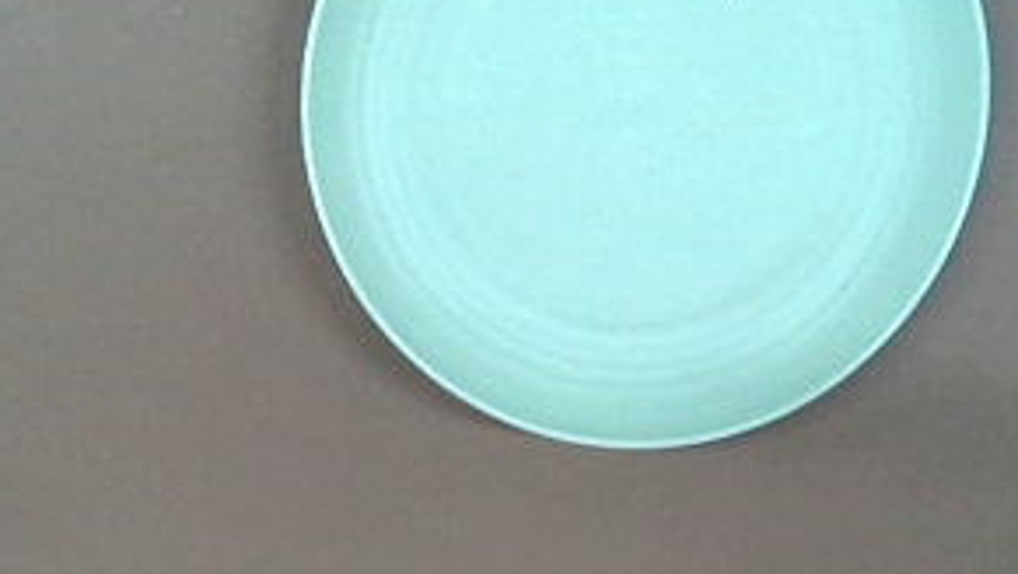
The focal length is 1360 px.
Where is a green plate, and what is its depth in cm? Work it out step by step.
Position in the image: (645, 92)
Edge pixels: (302, 96), (988, 96)
Apparent size = 988 − 302 = 686 px
Physical size ≈ 22.6 cm
Depth = focal length × physical size / apparent size = 1360 × 22.6 / 686 = 44.8 cm
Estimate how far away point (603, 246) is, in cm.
47.4
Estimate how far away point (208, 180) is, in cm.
47.6
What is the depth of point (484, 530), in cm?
51.0
